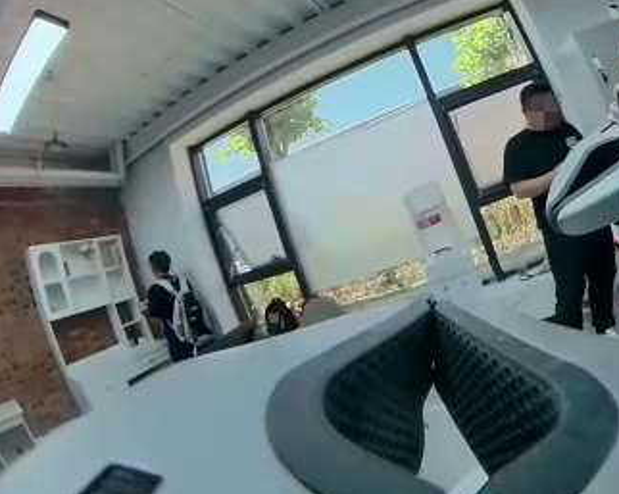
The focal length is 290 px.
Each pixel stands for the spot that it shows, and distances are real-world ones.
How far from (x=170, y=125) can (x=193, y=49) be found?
47.79 inches

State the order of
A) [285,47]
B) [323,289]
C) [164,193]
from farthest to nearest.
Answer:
[164,193] → [323,289] → [285,47]

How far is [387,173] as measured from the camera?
2767 mm

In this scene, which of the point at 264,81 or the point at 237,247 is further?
the point at 237,247

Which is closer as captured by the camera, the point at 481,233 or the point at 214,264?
the point at 481,233

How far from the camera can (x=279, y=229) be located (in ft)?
11.12

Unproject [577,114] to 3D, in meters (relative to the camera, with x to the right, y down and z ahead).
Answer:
(2.057, -0.957, 1.440)

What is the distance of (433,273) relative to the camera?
2.09m

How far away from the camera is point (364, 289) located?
126.06 inches

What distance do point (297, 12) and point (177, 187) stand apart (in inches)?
98.56

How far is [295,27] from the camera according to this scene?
2.40 m

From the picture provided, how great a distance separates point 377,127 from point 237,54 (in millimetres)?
1656

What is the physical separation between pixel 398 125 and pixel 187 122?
2.54m

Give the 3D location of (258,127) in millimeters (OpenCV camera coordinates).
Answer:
(-654, -1336, 3353)

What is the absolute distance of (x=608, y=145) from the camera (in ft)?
0.43

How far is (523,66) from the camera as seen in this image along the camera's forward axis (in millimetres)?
1807

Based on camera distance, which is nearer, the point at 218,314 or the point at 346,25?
the point at 346,25

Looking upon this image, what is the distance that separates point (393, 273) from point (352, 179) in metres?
1.07

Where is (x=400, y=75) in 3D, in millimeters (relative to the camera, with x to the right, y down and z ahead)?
(818, -1693, 2460)

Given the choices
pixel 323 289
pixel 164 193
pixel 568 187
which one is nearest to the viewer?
pixel 568 187

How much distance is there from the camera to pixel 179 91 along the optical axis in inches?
123.27

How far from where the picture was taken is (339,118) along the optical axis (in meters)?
2.89

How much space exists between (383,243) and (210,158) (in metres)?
2.53
